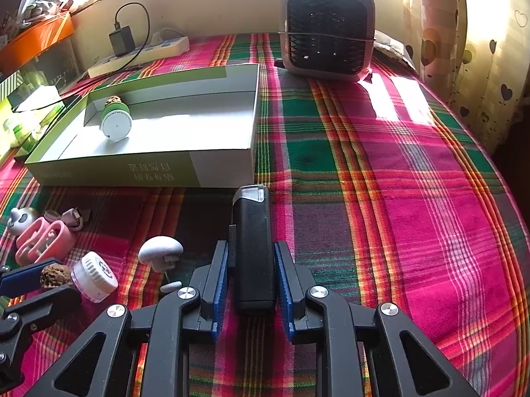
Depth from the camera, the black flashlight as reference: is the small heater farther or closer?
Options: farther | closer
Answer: farther
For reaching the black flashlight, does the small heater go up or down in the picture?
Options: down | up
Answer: down
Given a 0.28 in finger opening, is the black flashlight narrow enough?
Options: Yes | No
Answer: No
